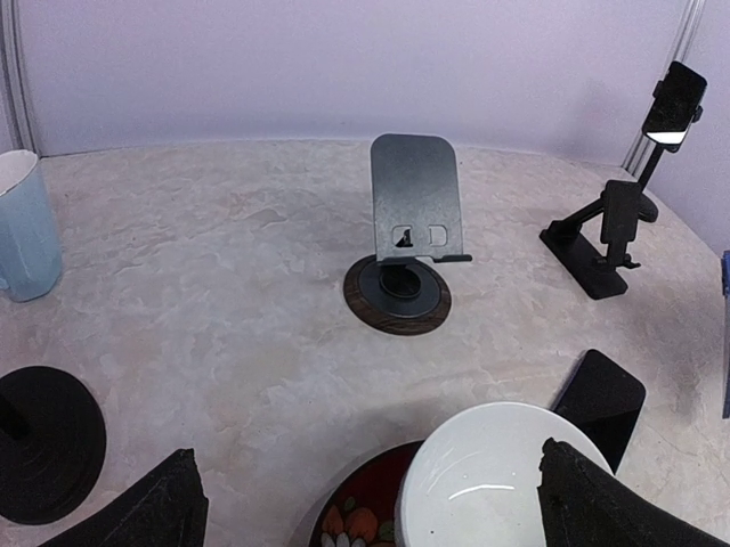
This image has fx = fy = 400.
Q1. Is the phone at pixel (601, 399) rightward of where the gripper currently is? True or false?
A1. True.

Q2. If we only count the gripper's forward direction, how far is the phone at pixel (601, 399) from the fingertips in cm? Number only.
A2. 14.3

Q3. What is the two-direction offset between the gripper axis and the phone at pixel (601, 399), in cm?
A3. 19.1 to the right, 12.7 down

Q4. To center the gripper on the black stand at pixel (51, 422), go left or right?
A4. left

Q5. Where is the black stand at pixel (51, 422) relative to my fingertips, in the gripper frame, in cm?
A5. 20.1 to the left, 8.1 down, 6.8 forward

